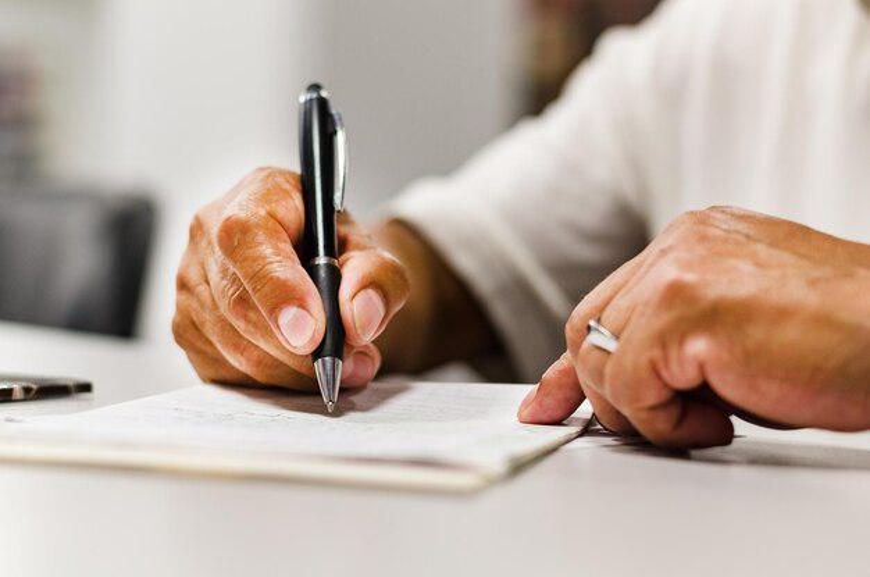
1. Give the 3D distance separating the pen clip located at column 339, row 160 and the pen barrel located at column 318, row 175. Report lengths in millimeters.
13 mm.
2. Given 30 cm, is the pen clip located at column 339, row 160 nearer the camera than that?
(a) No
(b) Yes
a
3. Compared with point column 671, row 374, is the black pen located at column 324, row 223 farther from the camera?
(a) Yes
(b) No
a
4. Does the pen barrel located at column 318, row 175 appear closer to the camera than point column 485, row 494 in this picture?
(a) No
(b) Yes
a
